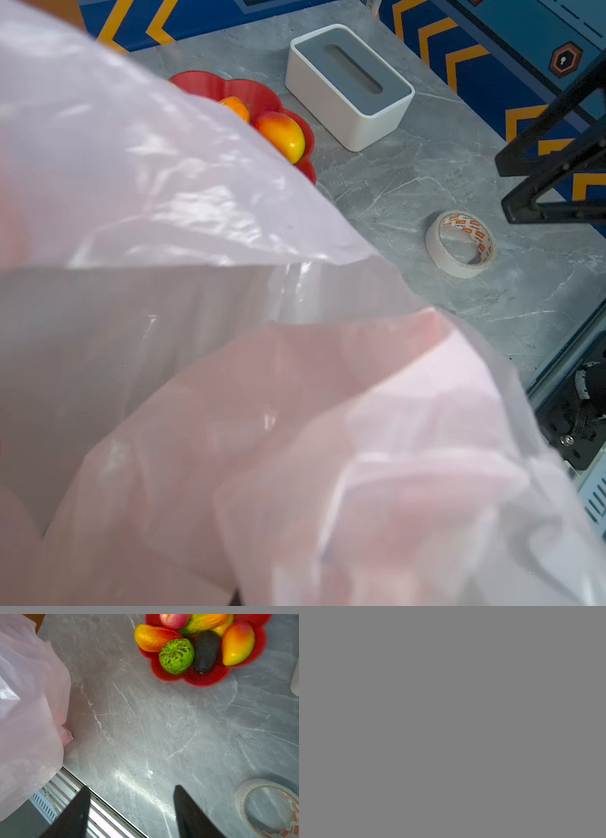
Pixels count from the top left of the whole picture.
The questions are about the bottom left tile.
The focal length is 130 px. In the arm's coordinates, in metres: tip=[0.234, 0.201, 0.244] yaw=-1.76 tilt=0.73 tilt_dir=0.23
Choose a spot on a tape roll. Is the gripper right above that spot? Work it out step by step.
Tape roll: at (273, 808)
Going straight down, the gripper lands at: (166, 758)
Error right in the image ~ 0.181 m
Error up in the image ~ -0.075 m
Image right, in the arm's axes = (cos(yaw), sin(yaw)) = (cos(-1.76), sin(-1.76)) = (-0.188, -0.982)
Image up, in the arm's axes = (-sin(yaw), cos(yaw)) = (0.982, -0.188)
Move = error right * image right + error up * image up = 0.181 * (-0.188, -0.982) + (-0.075) * (0.982, -0.188) = (-0.108, -0.164) m
Target = tip + move = (0.234, 0.201) + (-0.108, -0.164) = (0.126, 0.037) m
Length of the move = sqrt((-0.108)**2 + (-0.164)**2) = 0.196 m
Lined up (within 0.02 m)? 0.196 >= 0.02, so no
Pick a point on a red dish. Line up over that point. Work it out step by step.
Red dish: at (204, 681)
Going straight down, the gripper lands at: (166, 758)
Error right in the image ~ 0.086 m
Error up in the image ~ 0.146 m
Image right, in the arm's axes = (cos(yaw), sin(yaw)) = (cos(-1.76), sin(-1.76)) = (-0.188, -0.982)
Image up, in the arm's axes = (-sin(yaw), cos(yaw)) = (0.982, -0.188)
Move = error right * image right + error up * image up = 0.086 * (-0.188, -0.982) + 0.146 * (0.982, -0.188) = (0.127, -0.112) m
Target = tip + move = (0.234, 0.201) + (0.127, -0.112) = (0.361, 0.089) m
Length of the move = sqrt(0.127**2 + (-0.112)**2) = 0.169 m
Lined up already (within 0.02 m)? 0.169 >= 0.02, so no
